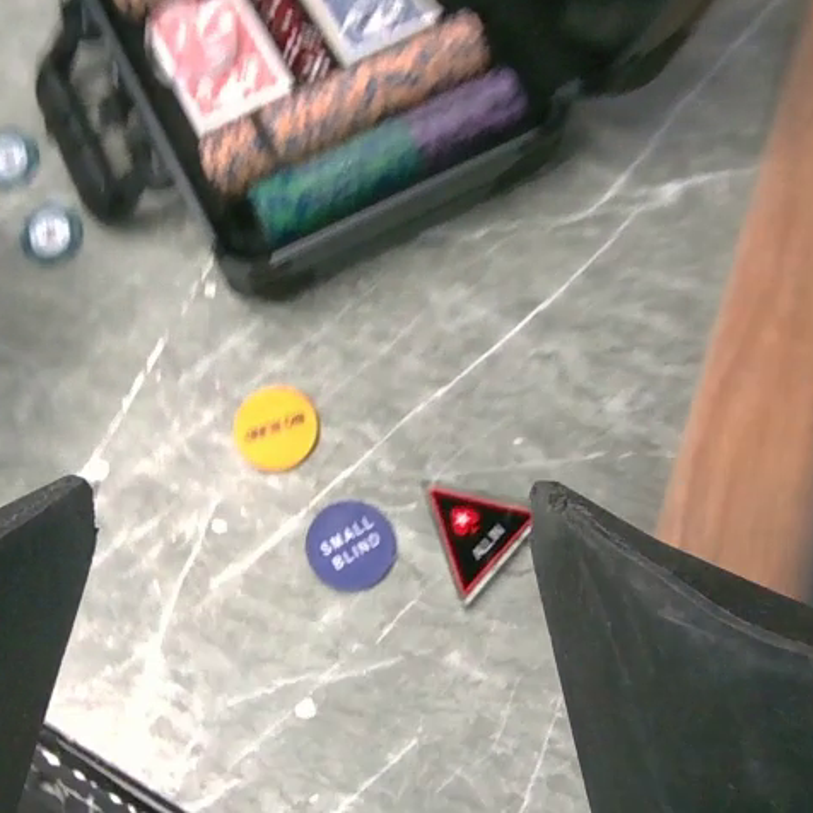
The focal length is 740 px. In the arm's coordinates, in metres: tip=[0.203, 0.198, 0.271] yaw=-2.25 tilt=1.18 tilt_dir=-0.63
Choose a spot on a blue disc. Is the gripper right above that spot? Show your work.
Blue disc: at (350, 549)
Spot straight below the gripper: (381, 579)
Gap right in the picture ~ -0.016 m
Gap up in the picture ~ 0.015 m
Picture right, in the arm's axes = (cos(yaw), sin(yaw)) = (cos(-2.25), sin(-2.25)) = (-0.628, -0.778)
Picture up, in the arm's axes = (-sin(yaw), cos(yaw)) = (0.778, -0.628)
Move = gap right * picture right + gap up * picture up = -0.016 * (-0.628, -0.778) + 0.015 * (0.778, -0.628) = (0.022, 0.003) m
Goal = tip + move = (0.203, 0.198) + (0.022, 0.003) = (0.225, 0.201) m
Distance to move = sqrt(0.022**2 + 0.003**2) = 0.022 m
Lined up (within 0.02 m)? 0.022 >= 0.02, so no
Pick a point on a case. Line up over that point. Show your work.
Case: at (586, 45)
Spot straight below the gripper: (381, 579)
Gap right in the picture ~ 0.120 m
Gap up in the picture ~ 0.278 m
Picture right, in the arm's axes = (cos(yaw), sin(yaw)) = (cos(-2.25), sin(-2.25)) = (-0.628, -0.778)
Picture up, in the arm's axes = (-sin(yaw), cos(yaw)) = (0.778, -0.628)
Move = gap right * picture right + gap up * picture up = 0.120 * (-0.628, -0.778) + 0.278 * (0.778, -0.628) = (0.141, -0.268) m
Goal = tip + move = (0.203, 0.198) + (0.141, -0.268) = (0.344, -0.070) m
Distance to move = sqrt(0.141**2 + (-0.268)**2) = 0.303 m
Already lined up (within 0.02 m)? 0.303 >= 0.02, so no
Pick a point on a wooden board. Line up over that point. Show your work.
Wooden board: at (757, 462)
Spot straight below the gripper: (381, 579)
Gap right in the picture ~ 0.197 m
Gap up in the picture ~ 0.058 m
Picture right, in the arm's axes = (cos(yaw), sin(yaw)) = (cos(-2.25), sin(-2.25)) = (-0.628, -0.778)
Picture up, in the arm's axes = (-sin(yaw), cos(yaw)) = (0.778, -0.628)
Move = gap right * picture right + gap up * picture up = 0.197 * (-0.628, -0.778) + 0.058 * (0.778, -0.628) = (-0.079, -0.190) m
Goal = tip + move = (0.203, 0.198) + (-0.079, -0.190) = (0.124, 0.008) m
Distance to move = sqrt((-0.079)**2 + (-0.190)**2) = 0.206 m
Already lined up (within 0.02 m)? 0.206 >= 0.02, so no
